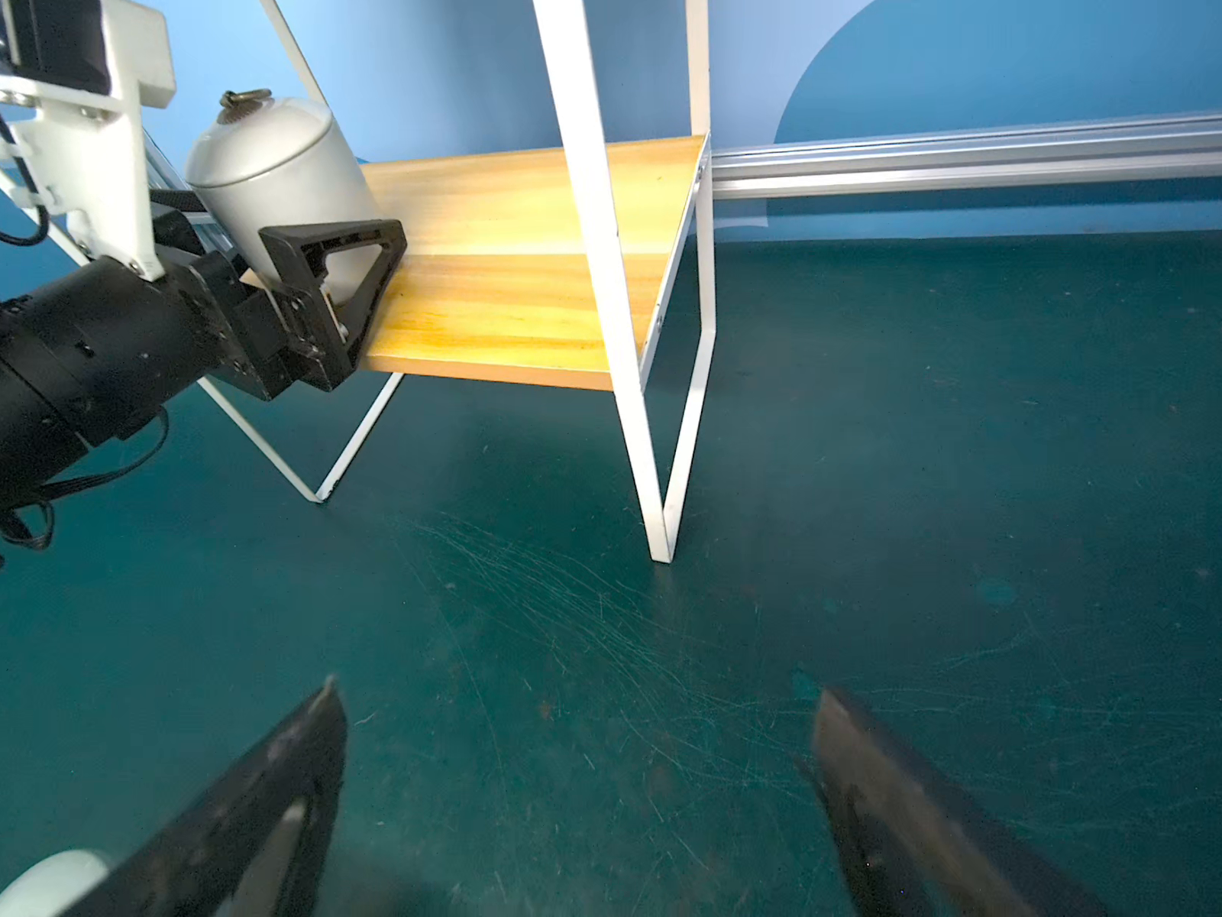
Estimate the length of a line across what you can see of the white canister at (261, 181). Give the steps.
Physical size: about 7.5 cm
Opposite edges: (212, 215), (340, 129)
Size in the image = sqrt((340 - 212)^2 + (215 - 129)^2) = 154 px
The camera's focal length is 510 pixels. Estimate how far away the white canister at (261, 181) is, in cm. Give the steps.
Distance from the camera = focal length * physical size / size in the image = 510 * 7.5 / 154 = 24.8 cm
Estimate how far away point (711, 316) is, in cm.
43.9
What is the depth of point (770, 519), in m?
0.346
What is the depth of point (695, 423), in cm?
40.7
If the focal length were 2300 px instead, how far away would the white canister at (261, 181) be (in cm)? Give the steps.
Distance from the camera = focal length * physical size / size in the image = 2300 * 7.5 / 154 = 112.0 cm
